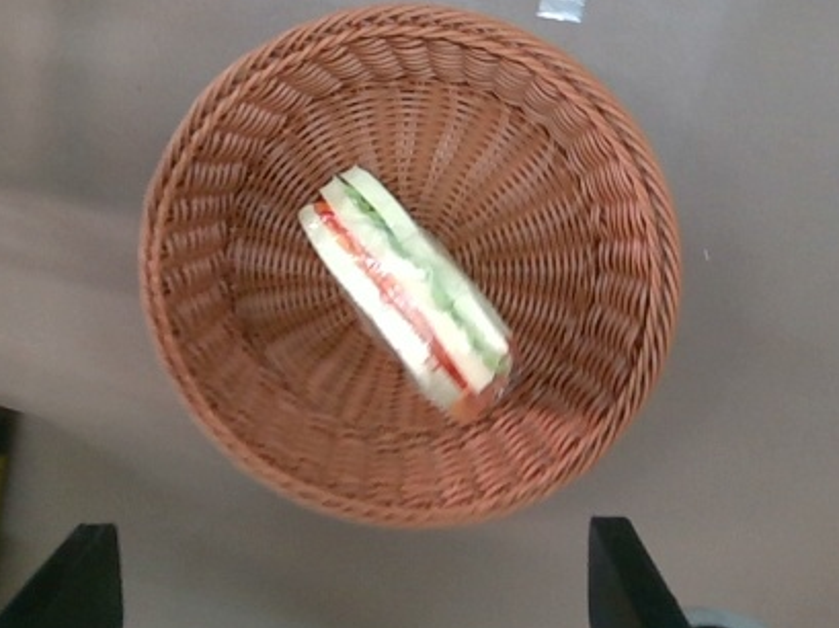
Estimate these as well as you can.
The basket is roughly 29 centimeters across.
